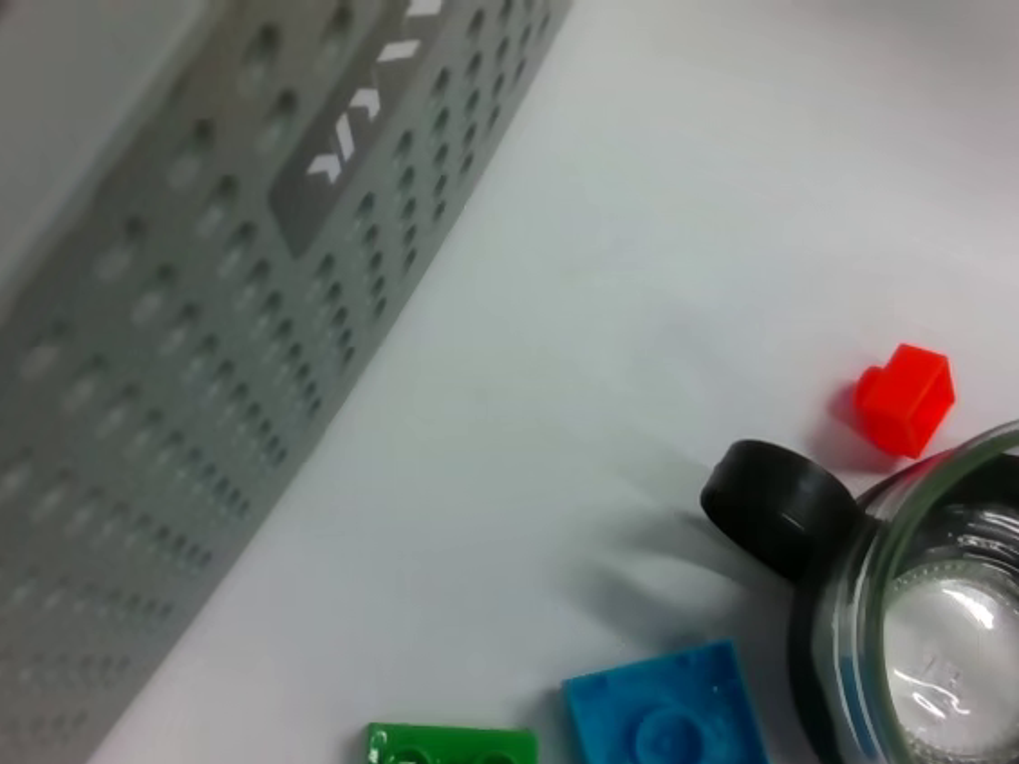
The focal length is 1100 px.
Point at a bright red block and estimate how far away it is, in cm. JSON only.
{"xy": [904, 398], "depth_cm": 21.1}
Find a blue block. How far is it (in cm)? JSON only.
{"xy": [667, 726], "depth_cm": 20.2}
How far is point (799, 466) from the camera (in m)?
0.189
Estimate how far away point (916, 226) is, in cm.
23.1
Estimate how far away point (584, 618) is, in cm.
21.3
